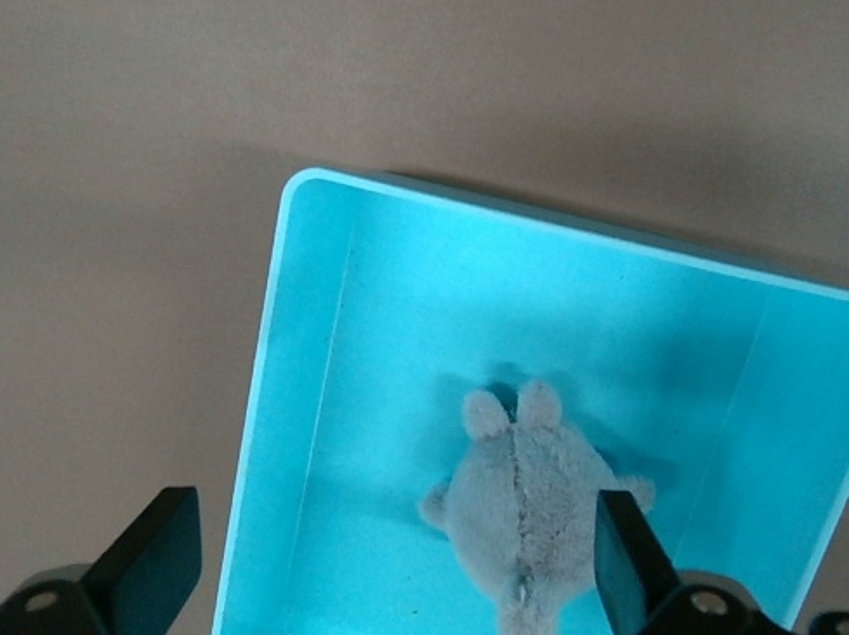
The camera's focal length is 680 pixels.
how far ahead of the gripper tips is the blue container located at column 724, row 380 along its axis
7.6 in
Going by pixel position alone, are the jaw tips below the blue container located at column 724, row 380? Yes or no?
yes
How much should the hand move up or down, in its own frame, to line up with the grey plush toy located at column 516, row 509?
2.6 in down
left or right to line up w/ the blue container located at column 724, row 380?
right
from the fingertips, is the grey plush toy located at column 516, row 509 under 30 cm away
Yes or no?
yes
